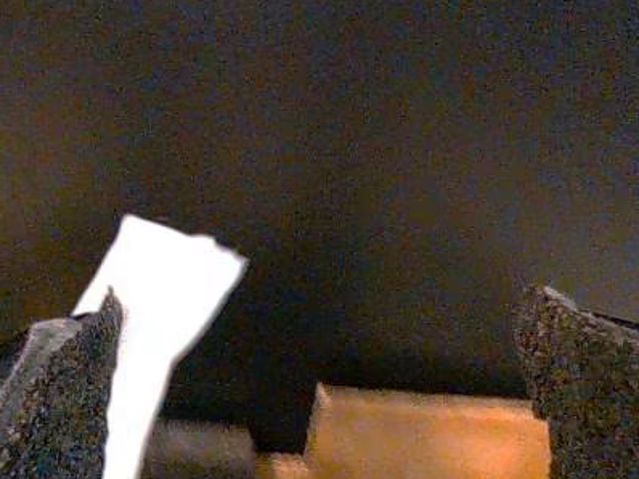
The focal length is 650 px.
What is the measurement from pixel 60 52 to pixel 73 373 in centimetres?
20.6

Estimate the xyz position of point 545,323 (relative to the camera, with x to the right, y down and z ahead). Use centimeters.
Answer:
(3.5, 1.3, 10.6)

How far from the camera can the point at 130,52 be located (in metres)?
0.253

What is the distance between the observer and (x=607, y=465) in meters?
0.087

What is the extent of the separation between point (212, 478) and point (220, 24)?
0.963 ft

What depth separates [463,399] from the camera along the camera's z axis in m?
0.385

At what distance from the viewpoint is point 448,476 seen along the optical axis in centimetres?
41.4

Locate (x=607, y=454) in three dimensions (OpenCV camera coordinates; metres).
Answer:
(0.037, 0.028, 0.087)

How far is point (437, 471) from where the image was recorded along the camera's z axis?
411 mm

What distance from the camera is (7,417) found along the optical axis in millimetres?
66

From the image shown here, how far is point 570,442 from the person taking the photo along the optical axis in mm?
97

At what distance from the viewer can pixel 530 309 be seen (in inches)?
4.40

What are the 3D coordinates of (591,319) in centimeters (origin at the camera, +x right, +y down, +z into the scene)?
(3.7, 1.1, 9.2)

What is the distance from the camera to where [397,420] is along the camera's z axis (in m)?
0.380
